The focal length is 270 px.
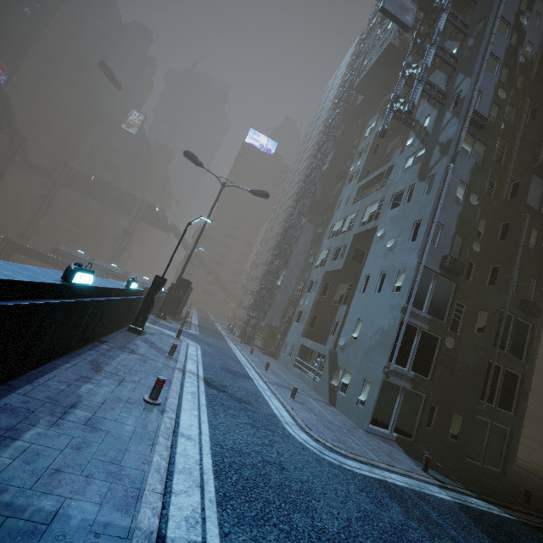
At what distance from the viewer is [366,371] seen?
45.3ft

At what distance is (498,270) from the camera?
16.0 metres

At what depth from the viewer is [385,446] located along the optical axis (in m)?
11.2

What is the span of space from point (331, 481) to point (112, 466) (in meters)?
4.95

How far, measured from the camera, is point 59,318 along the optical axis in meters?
6.16

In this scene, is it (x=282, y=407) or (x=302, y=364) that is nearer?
(x=282, y=407)

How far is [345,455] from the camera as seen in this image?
8.57 m

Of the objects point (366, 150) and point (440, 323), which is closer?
point (440, 323)

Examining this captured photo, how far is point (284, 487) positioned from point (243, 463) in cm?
93

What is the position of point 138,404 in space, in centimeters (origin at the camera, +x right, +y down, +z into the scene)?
(-314, 314, 642)

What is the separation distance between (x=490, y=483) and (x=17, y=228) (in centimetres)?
9483

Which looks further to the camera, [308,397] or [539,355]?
[539,355]

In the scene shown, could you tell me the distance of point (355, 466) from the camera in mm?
8008

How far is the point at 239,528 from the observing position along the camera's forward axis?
3.96 metres

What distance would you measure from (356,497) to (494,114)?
2132 cm

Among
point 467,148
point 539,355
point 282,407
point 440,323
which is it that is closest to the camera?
point 282,407

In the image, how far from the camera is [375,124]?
1109 inches

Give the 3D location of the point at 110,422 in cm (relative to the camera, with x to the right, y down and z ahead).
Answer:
(-312, 292, 526)

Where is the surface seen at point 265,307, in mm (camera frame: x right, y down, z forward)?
(-587, 3835, 28875)

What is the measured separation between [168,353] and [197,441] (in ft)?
21.1

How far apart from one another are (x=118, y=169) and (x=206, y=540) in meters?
86.6

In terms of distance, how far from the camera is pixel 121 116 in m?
76.5

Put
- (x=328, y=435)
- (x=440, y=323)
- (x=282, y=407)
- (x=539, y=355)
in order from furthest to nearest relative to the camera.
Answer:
1. (x=539, y=355)
2. (x=440, y=323)
3. (x=282, y=407)
4. (x=328, y=435)
